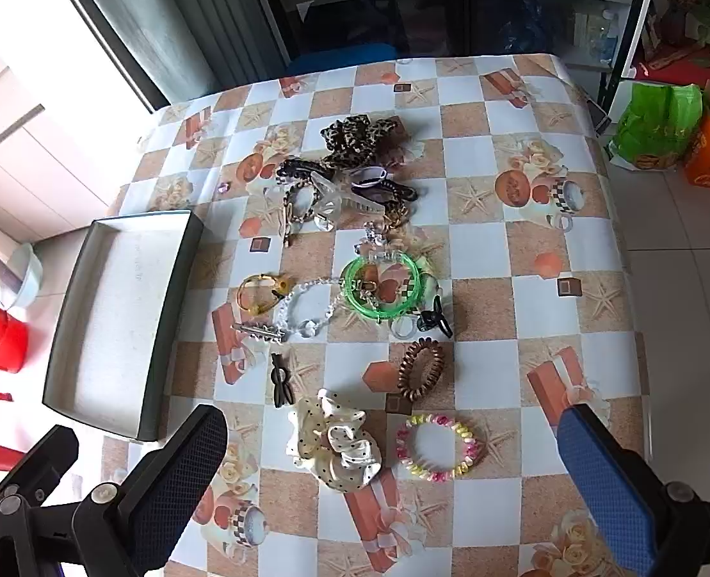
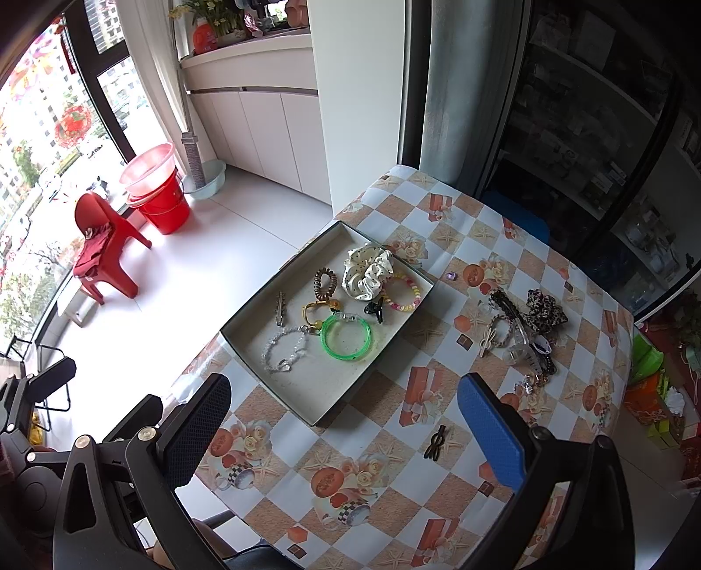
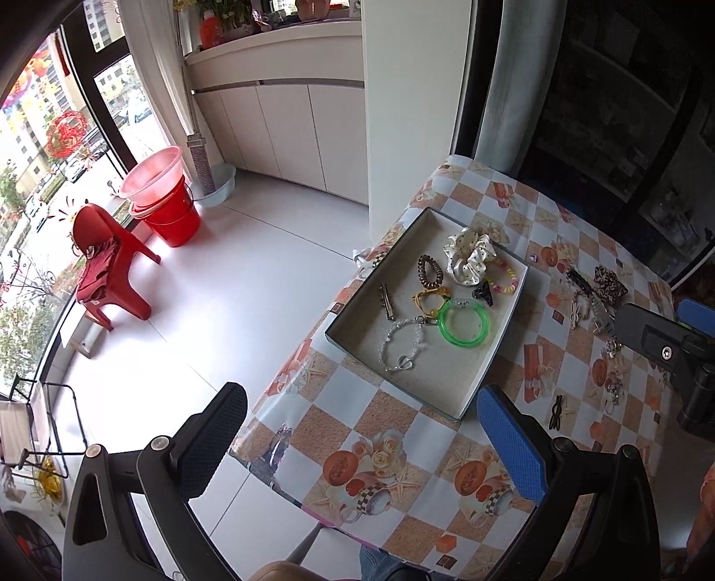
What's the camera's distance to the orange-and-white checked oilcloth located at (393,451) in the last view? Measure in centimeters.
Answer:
32.7
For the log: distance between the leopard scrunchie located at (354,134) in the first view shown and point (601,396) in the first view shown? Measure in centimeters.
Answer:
40.0
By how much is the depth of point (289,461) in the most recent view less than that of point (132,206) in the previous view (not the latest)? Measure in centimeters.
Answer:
76.8
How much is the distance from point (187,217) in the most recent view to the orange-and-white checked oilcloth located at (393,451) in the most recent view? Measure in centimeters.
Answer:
143.9
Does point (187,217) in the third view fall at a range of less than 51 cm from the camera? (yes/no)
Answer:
No
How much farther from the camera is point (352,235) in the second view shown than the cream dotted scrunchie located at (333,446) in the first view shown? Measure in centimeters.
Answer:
16.4
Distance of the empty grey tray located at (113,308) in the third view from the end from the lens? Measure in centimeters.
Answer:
48.0
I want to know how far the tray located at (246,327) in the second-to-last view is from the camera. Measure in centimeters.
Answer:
43.5
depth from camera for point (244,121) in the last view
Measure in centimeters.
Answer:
103.7
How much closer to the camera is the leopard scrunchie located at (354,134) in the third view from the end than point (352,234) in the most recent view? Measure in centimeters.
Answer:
75.4
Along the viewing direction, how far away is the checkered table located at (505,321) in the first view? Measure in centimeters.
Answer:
36.7
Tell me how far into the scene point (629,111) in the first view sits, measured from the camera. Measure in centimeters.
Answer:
85.1
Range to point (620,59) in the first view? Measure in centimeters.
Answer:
78.4
